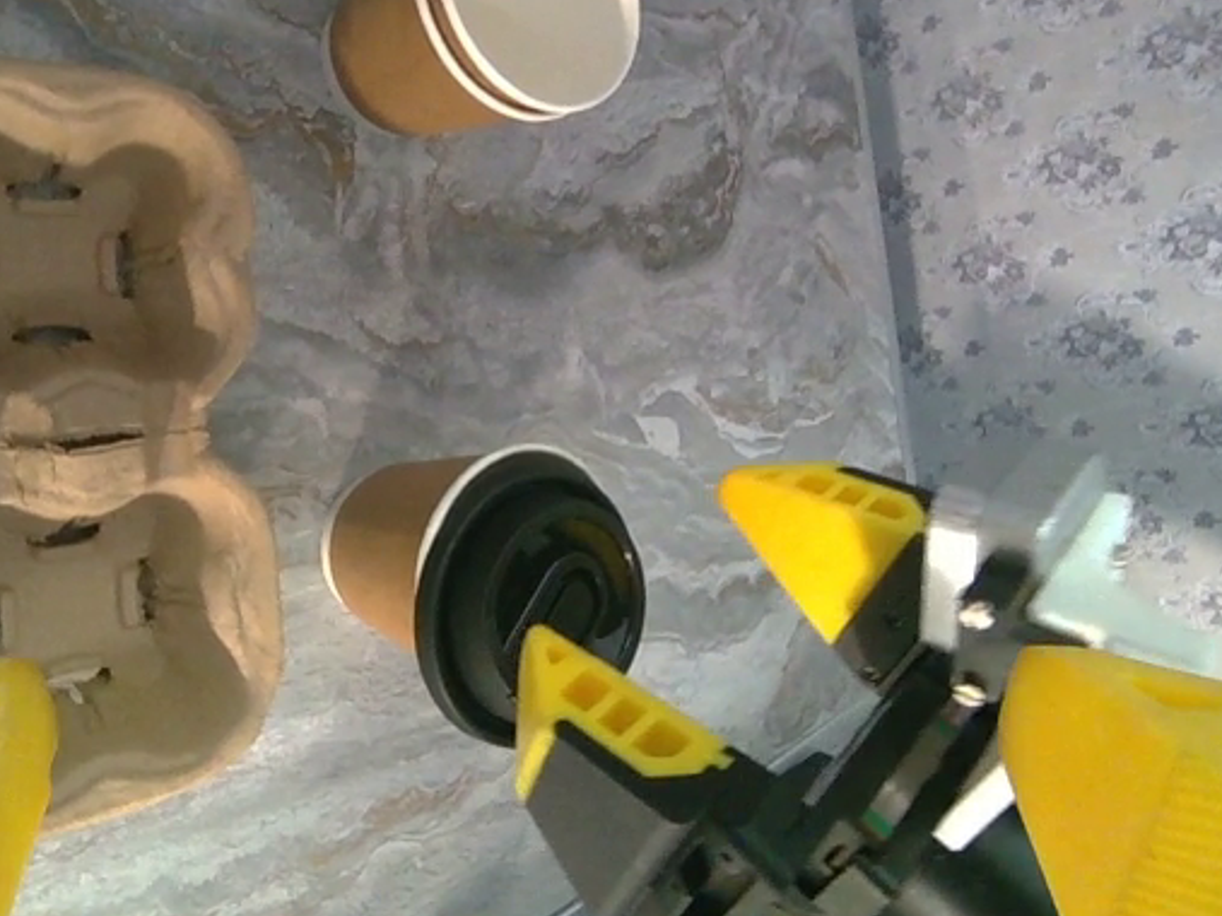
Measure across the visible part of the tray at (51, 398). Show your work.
Physical size ≈ 21.1 cm
Opposite edges: (40, 63), (84, 824)
Size in the image = √((84 - 40)² + (824 - 63)²) = 762 px
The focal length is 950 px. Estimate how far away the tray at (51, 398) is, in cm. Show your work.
Depth = focal length · physical size / size in the image = 950 · 21.1 / 762 = 26.3 cm
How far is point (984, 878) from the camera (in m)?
0.21
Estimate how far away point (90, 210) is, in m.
0.31
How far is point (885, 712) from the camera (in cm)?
21.7
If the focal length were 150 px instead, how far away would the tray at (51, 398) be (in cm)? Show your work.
Depth = focal length · physical size / size in the image = 150 · 21.1 / 762 = 4.2 cm
